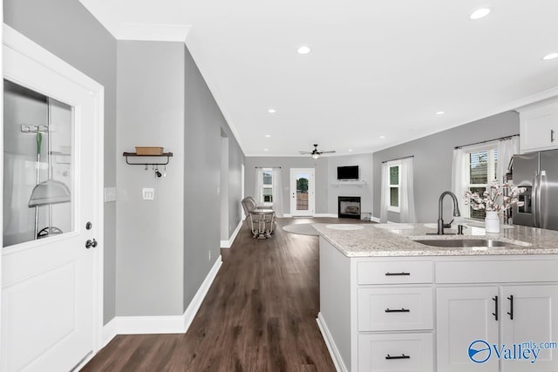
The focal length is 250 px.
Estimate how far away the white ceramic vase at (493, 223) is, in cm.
207.2
